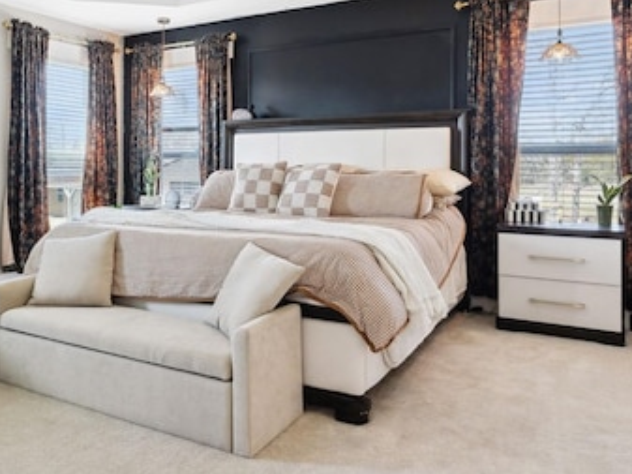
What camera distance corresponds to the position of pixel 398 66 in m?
5.13

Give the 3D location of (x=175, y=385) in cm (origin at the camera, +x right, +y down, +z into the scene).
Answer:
(-60, 62, 252)

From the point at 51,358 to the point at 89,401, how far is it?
300 mm

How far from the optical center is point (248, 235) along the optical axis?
10.1 ft

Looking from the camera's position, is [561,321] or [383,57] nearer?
[561,321]

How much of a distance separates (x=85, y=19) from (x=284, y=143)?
8.00 feet

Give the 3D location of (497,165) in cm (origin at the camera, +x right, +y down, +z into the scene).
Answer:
(138, -56, 471)

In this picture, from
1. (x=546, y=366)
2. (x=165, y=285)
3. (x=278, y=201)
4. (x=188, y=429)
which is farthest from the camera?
(x=278, y=201)

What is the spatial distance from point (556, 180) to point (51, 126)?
4634 millimetres

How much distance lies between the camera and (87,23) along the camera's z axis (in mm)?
5792

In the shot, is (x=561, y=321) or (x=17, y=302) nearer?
(x=17, y=302)

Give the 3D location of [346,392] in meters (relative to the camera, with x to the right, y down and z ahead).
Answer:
(0.12, 0.69, 2.77)

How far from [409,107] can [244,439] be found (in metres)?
3.49

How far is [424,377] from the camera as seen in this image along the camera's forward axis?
3.40 meters

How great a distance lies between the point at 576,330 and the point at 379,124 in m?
2.13

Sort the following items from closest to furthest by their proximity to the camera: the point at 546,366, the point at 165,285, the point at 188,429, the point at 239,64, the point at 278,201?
the point at 188,429 → the point at 165,285 → the point at 546,366 → the point at 278,201 → the point at 239,64

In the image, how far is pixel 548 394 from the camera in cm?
321

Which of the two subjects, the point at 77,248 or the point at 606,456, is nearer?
the point at 606,456

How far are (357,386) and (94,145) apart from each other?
4488mm

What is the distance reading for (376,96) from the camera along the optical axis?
17.2 ft

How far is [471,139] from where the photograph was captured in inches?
188

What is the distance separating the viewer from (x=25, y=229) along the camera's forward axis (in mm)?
5331

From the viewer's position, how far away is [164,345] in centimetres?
254
